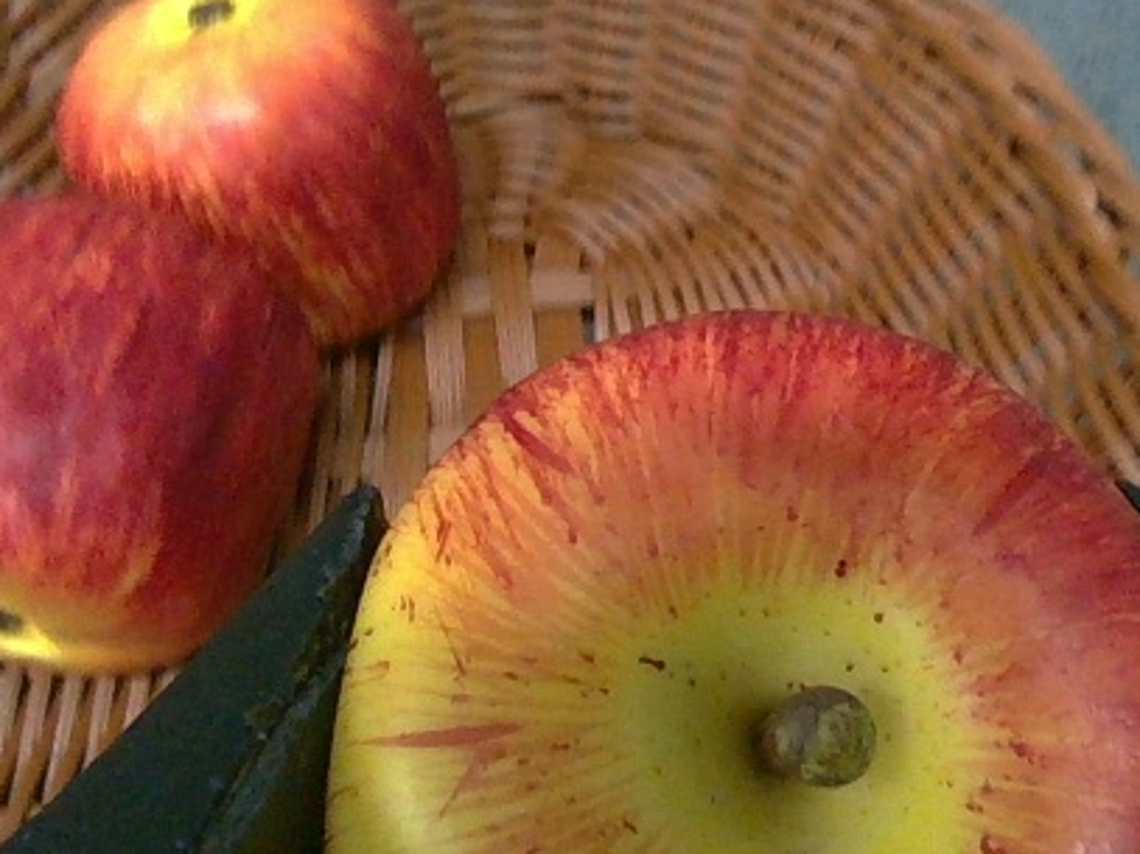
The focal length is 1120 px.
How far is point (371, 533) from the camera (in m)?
0.087
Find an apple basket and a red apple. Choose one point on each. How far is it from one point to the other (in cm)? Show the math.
Apple basket: pixel (721, 99), depth ~ 25.6 cm
Red apple: pixel (253, 99), depth ~ 18.1 cm
Gap across the image ~ 8.3 cm
Depth gap = 25.6 - 18.1 = 7.5 cm
Straight-line distance = sqrt(gap across the image**2 + depth gap**2) = sqrt(8.3**2 + 7.5**2) = 11.2 cm
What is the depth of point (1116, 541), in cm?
7.6
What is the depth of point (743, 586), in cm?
7.4
